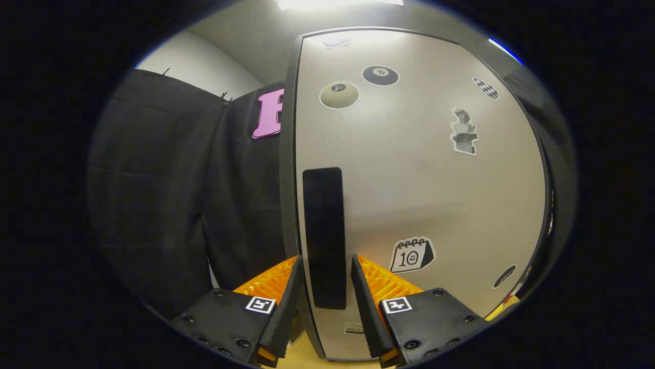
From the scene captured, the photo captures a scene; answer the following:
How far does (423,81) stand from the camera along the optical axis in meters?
0.145

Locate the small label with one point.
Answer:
(353,328)

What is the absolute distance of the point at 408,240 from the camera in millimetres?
143

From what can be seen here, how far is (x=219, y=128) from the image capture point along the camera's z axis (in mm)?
773

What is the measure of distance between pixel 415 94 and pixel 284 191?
0.198 metres

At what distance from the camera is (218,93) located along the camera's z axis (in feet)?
3.124

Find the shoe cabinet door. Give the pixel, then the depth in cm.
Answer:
[409, 179], 14.7 cm

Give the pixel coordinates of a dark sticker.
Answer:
(504, 276)

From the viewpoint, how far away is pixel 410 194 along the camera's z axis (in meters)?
0.146

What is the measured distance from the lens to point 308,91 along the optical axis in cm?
17.7

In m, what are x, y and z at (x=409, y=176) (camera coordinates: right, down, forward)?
(0.073, -0.016, 0.147)

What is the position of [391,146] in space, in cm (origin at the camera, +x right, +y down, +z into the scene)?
(5.8, -5.0, 15.2)

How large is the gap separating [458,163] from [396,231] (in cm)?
10.4

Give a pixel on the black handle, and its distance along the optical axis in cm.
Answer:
(323,238), 15.6 cm

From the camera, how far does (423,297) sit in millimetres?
62

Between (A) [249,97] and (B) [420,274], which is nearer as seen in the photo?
(B) [420,274]

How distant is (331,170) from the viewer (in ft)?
0.529

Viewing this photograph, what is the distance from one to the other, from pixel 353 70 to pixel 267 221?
70.0 centimetres

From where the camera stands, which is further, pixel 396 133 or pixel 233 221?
pixel 233 221

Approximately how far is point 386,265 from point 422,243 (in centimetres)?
4.3

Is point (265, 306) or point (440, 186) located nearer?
point (265, 306)
